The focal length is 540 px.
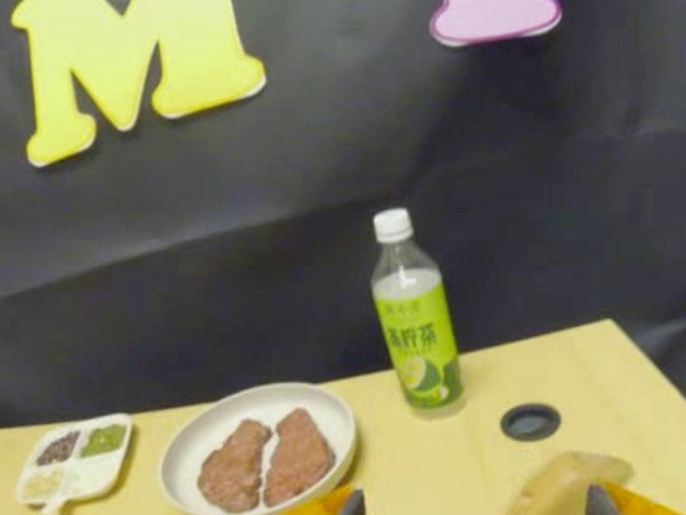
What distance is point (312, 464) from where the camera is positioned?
434 mm

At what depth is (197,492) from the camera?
0.434 meters

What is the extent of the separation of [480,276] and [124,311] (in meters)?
0.494

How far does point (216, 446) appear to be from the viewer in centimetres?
50.5

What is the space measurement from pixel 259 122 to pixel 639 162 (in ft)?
1.659

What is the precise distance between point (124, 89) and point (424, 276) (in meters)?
0.495

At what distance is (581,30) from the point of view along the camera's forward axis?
1.932 feet

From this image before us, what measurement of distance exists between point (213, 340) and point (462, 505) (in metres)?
0.445

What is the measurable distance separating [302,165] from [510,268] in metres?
0.313

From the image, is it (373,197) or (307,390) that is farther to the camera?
(373,197)

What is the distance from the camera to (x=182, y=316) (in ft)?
2.273

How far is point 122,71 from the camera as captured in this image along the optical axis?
627 mm

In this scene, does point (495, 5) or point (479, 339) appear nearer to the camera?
point (495, 5)

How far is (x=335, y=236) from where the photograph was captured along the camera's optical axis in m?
0.668

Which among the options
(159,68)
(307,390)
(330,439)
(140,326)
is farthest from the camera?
(140,326)

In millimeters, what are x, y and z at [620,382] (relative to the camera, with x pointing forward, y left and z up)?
(434, -258, -134)

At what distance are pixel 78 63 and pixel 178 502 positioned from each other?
2.038 feet

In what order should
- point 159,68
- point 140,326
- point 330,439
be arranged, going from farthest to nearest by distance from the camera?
1. point 140,326
2. point 159,68
3. point 330,439

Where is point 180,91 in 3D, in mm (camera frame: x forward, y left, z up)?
(633, 219, 240)

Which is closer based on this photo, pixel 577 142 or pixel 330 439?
pixel 330 439

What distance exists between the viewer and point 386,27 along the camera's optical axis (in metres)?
0.603

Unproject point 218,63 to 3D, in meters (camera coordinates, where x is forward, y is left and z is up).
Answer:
(0.625, 0.171, 0.277)

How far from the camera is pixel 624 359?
46.6 cm
